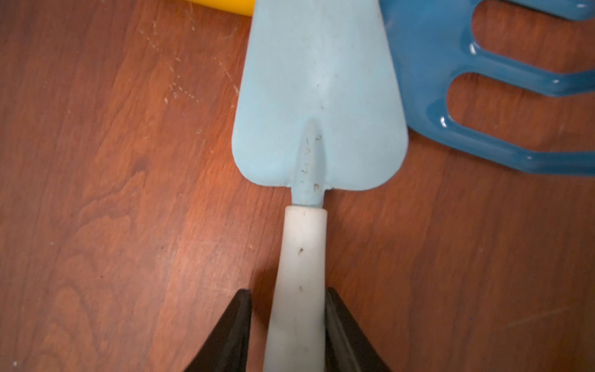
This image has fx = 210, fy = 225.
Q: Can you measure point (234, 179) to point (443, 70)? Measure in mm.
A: Approximately 103 millimeters.
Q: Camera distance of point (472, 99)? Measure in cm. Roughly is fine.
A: The depth is 9 centimeters.
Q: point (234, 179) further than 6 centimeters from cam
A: Yep
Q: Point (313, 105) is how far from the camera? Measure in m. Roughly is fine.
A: Around 0.09 meters.
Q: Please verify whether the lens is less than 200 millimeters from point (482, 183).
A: Yep
